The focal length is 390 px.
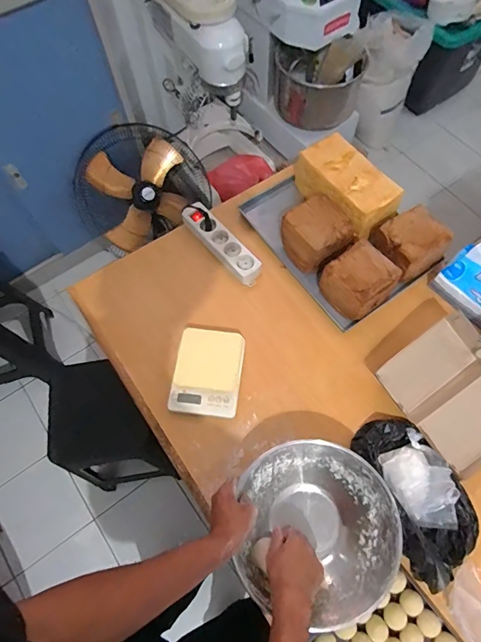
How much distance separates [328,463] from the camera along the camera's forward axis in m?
0.66

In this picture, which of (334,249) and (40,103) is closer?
(334,249)

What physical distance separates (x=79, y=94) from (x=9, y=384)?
3.281 ft

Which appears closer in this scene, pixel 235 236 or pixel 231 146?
pixel 235 236

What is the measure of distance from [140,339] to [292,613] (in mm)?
545

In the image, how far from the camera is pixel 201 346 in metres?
0.77

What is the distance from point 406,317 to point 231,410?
421 mm

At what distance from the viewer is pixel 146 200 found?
4.578ft

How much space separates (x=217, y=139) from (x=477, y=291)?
1.37m

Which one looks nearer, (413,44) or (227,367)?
(227,367)

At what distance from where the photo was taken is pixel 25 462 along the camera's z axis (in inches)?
54.68

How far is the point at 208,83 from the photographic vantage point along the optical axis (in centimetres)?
140.8

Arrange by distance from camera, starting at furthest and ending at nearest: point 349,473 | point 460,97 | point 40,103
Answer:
point 460,97 > point 40,103 > point 349,473

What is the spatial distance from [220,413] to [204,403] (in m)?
0.04

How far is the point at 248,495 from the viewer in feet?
2.10

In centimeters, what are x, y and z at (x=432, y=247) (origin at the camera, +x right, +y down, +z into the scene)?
(38.1, -14.3, 77.5)

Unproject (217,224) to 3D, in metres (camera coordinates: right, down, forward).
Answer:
(-0.050, -0.209, 0.882)

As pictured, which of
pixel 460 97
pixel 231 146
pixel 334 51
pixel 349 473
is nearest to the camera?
pixel 349 473

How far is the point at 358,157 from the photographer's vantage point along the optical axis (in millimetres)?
887

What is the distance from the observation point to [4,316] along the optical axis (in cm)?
156.5

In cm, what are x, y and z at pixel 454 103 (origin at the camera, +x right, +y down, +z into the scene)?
(106.6, -107.0, 198.9)

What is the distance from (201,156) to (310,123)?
1.603 feet

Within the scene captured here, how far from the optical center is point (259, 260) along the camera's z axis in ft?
2.81
